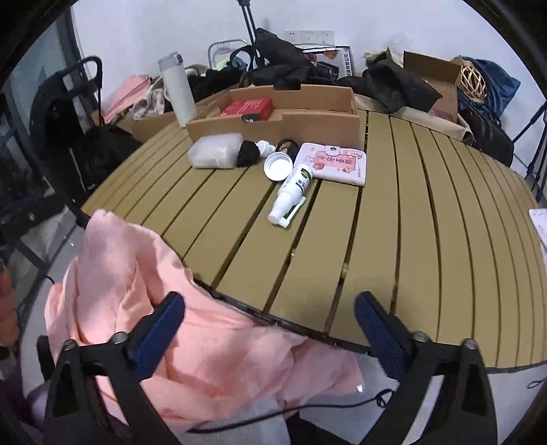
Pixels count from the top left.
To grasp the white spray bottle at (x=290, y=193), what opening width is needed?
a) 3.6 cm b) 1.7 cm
a
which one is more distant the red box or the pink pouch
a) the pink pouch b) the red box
b
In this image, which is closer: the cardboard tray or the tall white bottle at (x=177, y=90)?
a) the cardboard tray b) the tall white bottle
a
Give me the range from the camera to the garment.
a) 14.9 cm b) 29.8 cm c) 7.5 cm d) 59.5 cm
a
